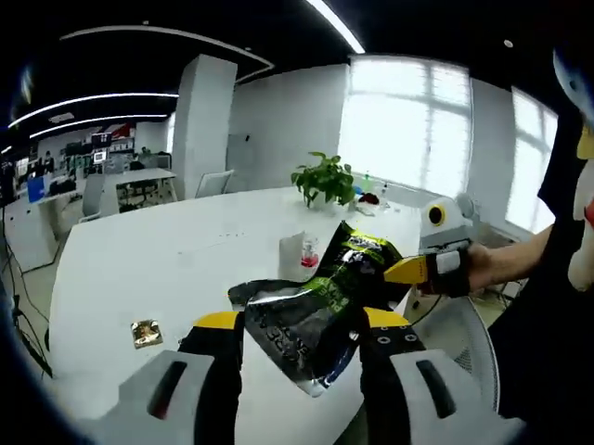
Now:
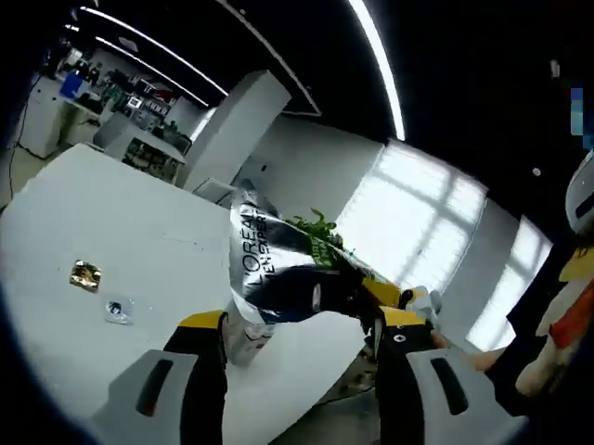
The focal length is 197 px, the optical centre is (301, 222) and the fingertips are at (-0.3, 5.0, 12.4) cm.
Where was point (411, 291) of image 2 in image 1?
[438, 209]
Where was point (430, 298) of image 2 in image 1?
[459, 209]
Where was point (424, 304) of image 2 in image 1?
[455, 223]
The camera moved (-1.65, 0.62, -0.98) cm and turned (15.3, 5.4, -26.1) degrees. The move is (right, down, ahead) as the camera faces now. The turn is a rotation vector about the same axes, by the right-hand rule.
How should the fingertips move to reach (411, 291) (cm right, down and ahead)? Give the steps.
Same point in image 1: (438, 209)
Lens distortion: too large to triangulate
Depth ~ 24.8 cm
Right of the camera ~ 16.5 cm
Down from the camera ~ 10.4 cm
From the fingertips = (right, down, depth) - fingertips = (16.5, 10.4, 24.8) - (-0.3, 5.0, 12.4) = (16.8, 5.4, 12.4) cm
Would closing now pinch that exact spot? no
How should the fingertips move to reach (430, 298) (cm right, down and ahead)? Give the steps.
Same point in image 1: (459, 209)
Lens distortion: too large to triangulate
Depth ~ 22.0 cm
Right of the camera ~ 18.3 cm
Down from the camera ~ 11.0 cm
From the fingertips = (right, down, depth) - fingertips = (18.3, 11.0, 22.0) - (-0.3, 5.0, 12.4) = (18.6, 6.0, 9.6) cm
Would closing now pinch that exact spot? no
